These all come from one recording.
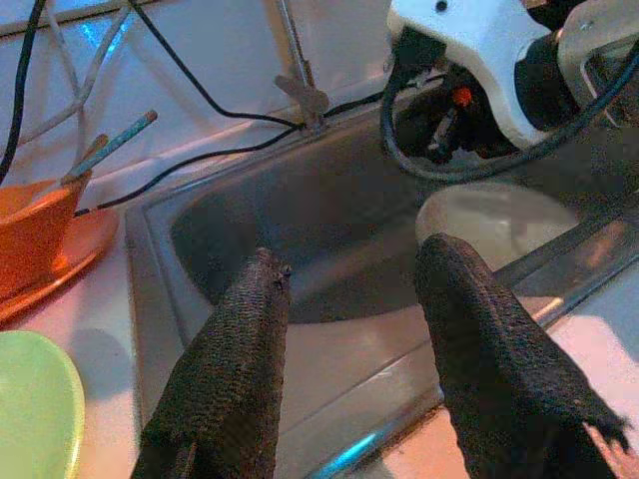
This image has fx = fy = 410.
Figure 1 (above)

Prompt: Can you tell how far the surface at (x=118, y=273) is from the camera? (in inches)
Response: ~11.4 inches

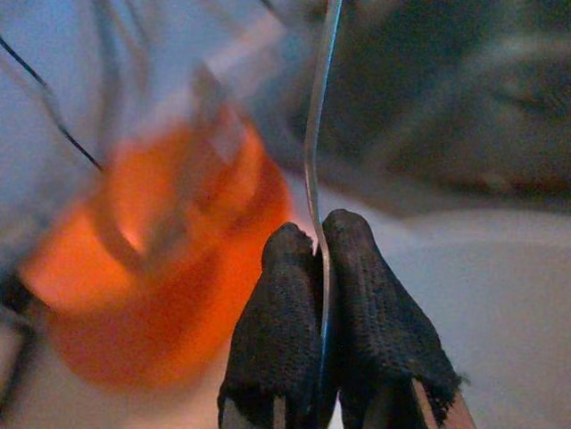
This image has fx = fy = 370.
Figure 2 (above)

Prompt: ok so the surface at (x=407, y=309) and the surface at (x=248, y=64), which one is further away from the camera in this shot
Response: the surface at (x=248, y=64)

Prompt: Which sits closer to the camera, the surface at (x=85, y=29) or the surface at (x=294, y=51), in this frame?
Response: the surface at (x=85, y=29)

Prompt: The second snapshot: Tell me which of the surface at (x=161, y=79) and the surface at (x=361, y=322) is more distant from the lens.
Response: the surface at (x=161, y=79)

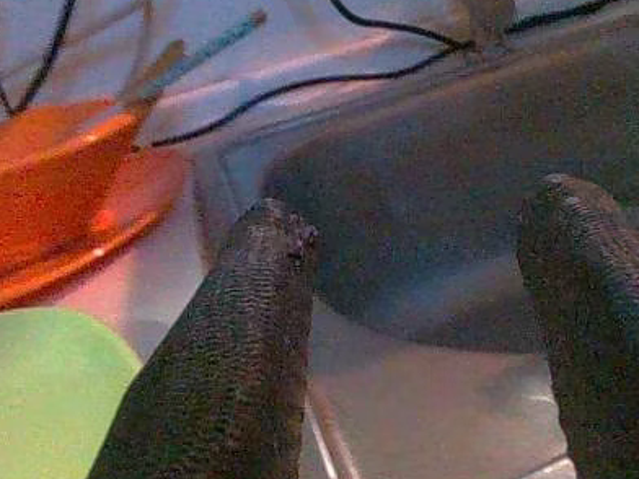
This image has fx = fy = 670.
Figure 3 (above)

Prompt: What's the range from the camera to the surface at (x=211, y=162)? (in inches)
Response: ~17.7 inches

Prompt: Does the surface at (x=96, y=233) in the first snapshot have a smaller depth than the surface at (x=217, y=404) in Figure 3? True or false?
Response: false

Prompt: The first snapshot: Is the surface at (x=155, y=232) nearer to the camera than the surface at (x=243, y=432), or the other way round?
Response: the surface at (x=243, y=432)

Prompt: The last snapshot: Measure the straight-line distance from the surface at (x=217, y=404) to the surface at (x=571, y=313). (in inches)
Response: ~1.8 inches

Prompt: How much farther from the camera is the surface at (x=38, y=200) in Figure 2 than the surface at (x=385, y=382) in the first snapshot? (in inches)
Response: 9.6 inches

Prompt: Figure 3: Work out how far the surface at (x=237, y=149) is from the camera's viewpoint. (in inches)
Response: ~18.4 inches

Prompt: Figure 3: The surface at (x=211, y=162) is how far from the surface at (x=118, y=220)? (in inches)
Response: ~3.9 inches

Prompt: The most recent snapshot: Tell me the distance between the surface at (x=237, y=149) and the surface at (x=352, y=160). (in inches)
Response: ~3.3 inches

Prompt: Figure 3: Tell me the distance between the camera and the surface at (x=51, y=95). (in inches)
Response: ~20.0 inches

